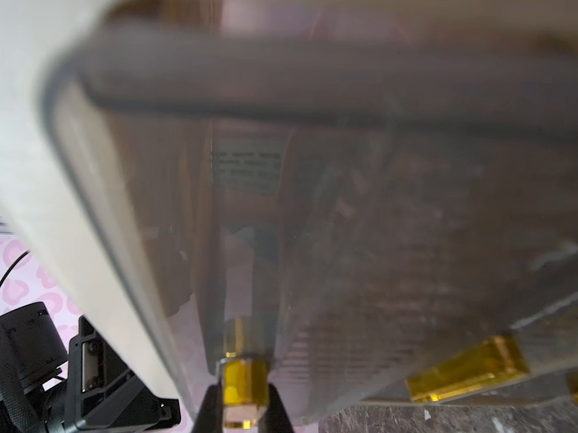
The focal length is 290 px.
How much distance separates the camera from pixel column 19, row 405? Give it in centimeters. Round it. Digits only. 19
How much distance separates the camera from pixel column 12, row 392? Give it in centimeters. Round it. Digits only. 19
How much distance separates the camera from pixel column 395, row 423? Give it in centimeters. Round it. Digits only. 37
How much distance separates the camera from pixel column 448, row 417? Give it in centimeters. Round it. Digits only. 30
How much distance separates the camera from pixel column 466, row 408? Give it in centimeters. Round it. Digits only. 28
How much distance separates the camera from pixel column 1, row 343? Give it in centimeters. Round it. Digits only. 20
